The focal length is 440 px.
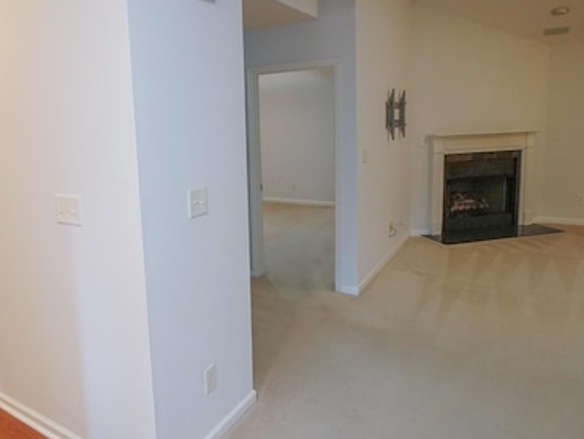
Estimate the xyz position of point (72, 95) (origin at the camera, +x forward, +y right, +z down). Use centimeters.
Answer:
(158, -86, -48)

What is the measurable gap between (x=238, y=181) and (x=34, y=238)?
3.20 feet

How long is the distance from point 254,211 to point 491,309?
2.10 metres

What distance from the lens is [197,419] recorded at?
1.99 m

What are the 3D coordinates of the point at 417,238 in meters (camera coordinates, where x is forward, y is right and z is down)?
(5.79, 1.50, 0.21)

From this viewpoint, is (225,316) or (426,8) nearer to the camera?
(225,316)

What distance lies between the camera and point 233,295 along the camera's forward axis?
7.15 ft

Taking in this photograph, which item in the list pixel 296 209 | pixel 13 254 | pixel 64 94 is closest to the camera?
pixel 64 94

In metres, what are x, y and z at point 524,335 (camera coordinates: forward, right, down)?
(3.33, 1.54, 0.76)

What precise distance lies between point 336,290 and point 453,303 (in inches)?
36.3

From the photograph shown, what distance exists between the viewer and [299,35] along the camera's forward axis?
12.2 feet

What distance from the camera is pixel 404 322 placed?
3466mm

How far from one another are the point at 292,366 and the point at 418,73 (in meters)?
4.23

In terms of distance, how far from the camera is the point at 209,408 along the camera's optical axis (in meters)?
2.07

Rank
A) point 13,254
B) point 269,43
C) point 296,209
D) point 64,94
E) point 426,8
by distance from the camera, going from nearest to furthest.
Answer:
point 64,94, point 13,254, point 269,43, point 426,8, point 296,209

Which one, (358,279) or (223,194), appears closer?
(223,194)

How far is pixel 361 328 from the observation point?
335 cm

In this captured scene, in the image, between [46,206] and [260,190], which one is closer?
[46,206]

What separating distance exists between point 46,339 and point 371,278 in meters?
2.97

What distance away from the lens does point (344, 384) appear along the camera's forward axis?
8.74 feet

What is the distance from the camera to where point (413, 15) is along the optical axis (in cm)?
554

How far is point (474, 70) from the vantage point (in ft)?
18.8

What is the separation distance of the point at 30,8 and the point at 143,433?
1.78 m
